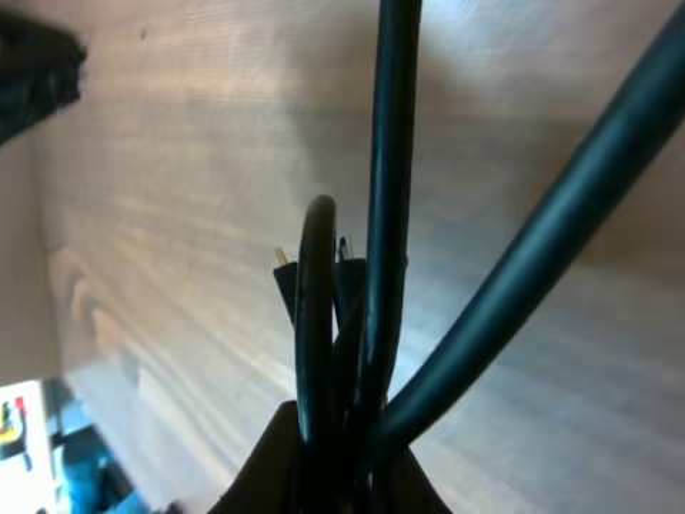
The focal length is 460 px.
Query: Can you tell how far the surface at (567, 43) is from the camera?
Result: Its depth is about 123 millimetres.
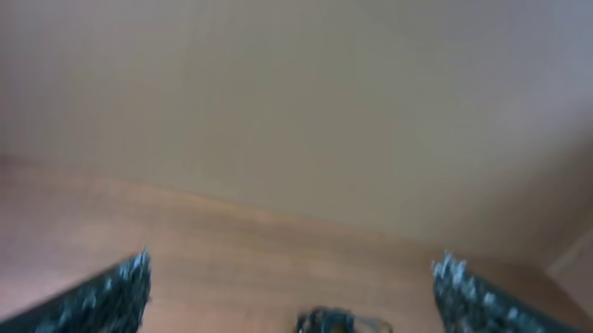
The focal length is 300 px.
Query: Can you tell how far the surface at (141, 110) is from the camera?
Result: Its depth is about 606 millimetres.
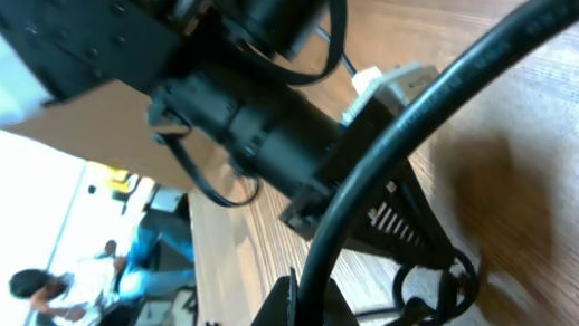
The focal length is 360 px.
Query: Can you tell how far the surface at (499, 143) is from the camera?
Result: Its depth is about 235 millimetres.
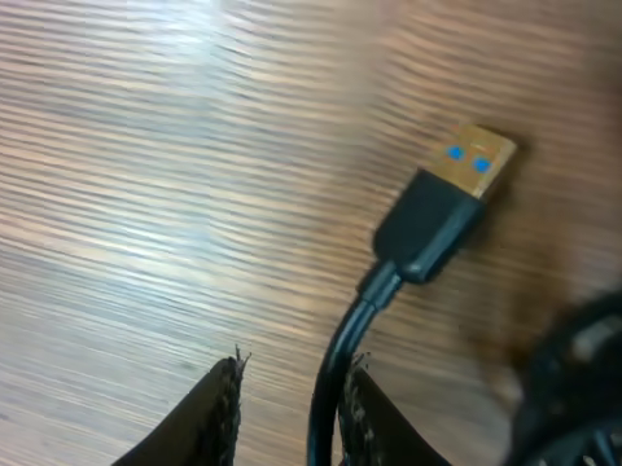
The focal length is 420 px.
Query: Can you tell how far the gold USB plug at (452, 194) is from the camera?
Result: Its depth is about 87 millimetres.
